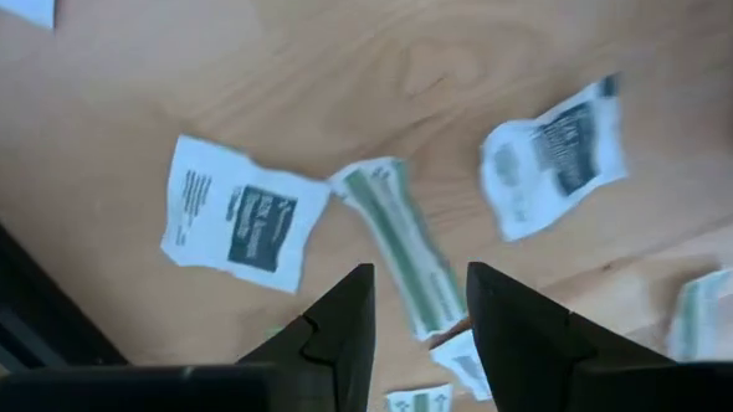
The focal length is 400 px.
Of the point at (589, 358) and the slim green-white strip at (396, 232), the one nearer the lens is the point at (589, 358).
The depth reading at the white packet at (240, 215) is 0.150 metres.
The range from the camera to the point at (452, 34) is 0.132 metres.
